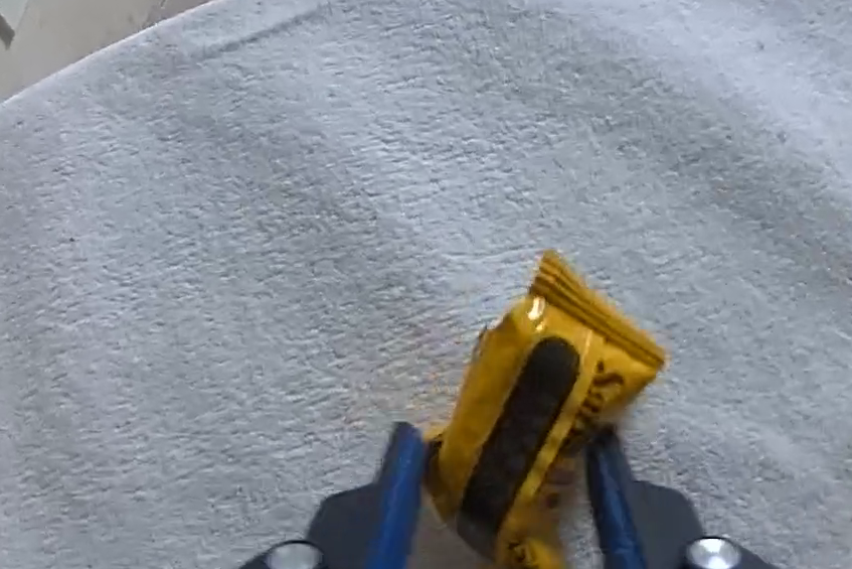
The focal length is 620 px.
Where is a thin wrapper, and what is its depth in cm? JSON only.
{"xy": [547, 419], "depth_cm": 10.5}
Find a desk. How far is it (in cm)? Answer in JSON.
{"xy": [411, 107], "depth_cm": 17.4}
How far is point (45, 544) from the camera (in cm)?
12.4
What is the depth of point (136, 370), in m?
0.144
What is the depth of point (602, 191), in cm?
16.5
